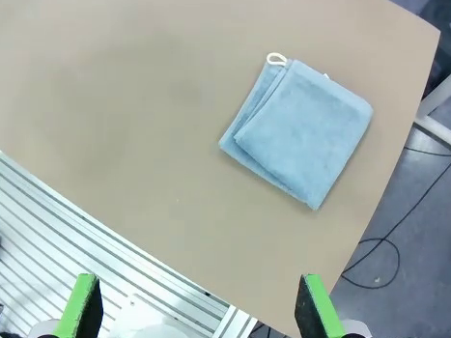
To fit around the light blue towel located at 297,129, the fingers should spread 178 millimetres.
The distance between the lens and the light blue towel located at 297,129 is 503 millimetres.
